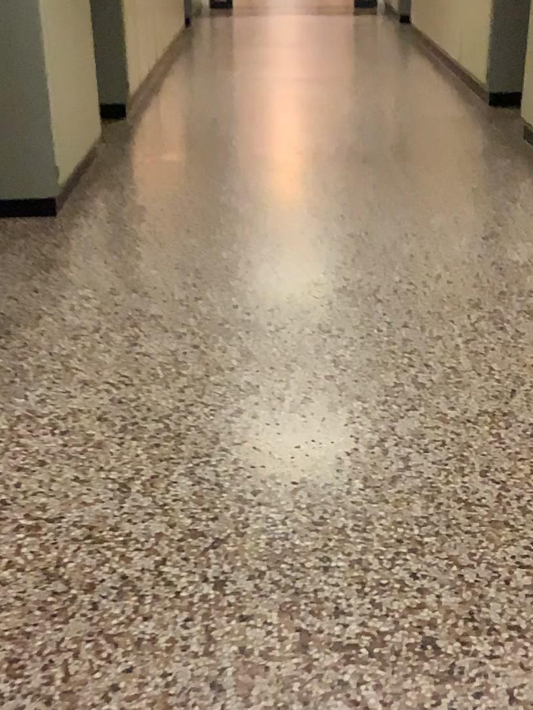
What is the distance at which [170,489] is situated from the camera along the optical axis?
2.66 metres

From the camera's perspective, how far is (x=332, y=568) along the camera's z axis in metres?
2.34

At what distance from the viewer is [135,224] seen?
15.7ft

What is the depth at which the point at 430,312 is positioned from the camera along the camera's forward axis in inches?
148

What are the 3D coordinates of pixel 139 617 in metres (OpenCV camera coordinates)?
(-0.26, 0.55, 2.17)

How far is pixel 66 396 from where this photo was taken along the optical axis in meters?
3.18

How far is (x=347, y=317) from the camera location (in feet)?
12.2

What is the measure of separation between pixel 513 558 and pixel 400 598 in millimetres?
308

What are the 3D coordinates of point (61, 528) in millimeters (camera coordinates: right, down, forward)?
(-489, 416, 2483)

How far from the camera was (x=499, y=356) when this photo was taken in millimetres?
3395

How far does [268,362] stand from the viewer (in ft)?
11.1

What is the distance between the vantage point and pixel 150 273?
419 cm

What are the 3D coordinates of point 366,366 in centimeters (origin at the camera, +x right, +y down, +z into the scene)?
(32, 4, 334)
